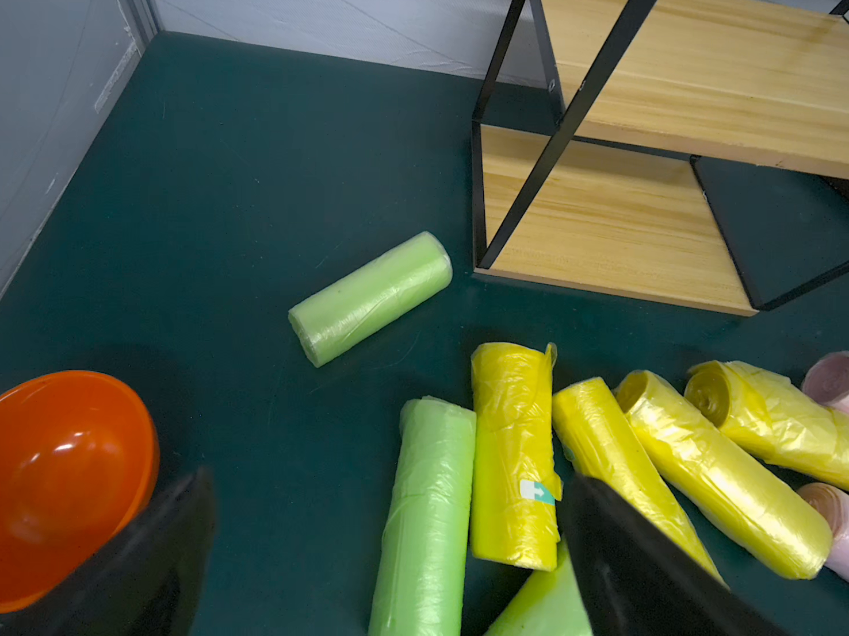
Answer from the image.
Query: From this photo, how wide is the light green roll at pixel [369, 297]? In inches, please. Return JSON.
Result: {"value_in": 1.9}
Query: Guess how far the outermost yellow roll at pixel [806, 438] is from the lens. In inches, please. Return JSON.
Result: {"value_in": 11.2}
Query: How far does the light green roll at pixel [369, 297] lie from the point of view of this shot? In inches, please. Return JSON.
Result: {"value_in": 12.0}
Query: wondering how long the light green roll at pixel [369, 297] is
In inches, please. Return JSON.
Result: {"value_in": 5.4}
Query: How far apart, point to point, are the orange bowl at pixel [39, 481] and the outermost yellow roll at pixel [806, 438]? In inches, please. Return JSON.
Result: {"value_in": 20.6}
